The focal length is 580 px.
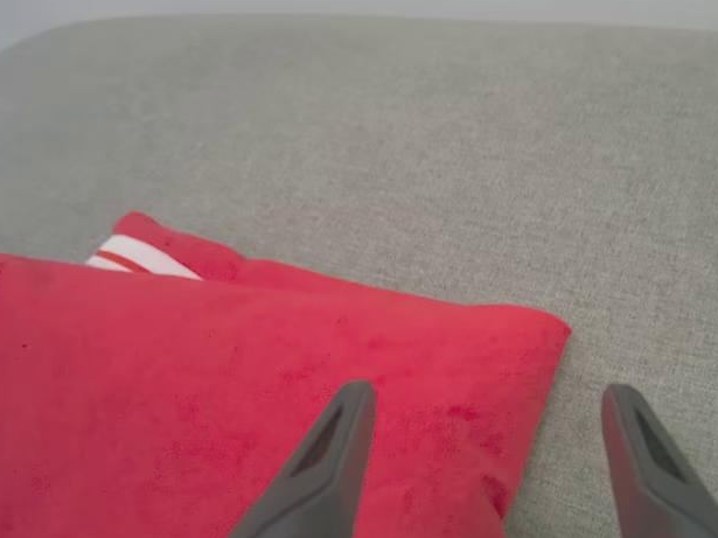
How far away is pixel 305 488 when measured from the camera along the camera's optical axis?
0.268 feet

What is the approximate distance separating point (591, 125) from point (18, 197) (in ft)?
1.125

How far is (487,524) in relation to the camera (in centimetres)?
14.8

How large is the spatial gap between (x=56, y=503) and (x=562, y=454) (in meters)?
0.157

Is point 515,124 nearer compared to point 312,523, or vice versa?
point 312,523

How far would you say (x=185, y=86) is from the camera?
43.3 centimetres

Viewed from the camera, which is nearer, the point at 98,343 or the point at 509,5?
the point at 98,343

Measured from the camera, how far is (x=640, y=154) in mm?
242

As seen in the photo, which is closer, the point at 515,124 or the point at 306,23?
the point at 515,124

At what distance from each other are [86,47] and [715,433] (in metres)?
0.610

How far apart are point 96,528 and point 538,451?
13.4 centimetres

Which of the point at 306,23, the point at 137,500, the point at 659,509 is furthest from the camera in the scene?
the point at 306,23

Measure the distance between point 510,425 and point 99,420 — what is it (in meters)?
0.135

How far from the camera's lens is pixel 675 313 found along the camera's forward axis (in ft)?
0.608

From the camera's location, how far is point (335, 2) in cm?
62.8

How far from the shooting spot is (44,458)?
0.204 meters

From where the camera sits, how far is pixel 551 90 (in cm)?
29.6

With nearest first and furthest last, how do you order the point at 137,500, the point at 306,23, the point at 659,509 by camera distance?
the point at 659,509
the point at 137,500
the point at 306,23

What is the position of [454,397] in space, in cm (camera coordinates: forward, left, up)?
(16.8, -2.8, -3.8)

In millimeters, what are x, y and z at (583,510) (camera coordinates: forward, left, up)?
(158, -66, -72)

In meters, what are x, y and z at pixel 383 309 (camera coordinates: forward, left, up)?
(0.199, -0.009, -0.014)

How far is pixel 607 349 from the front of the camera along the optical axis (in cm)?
18.6

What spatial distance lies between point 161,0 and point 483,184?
65.8 cm
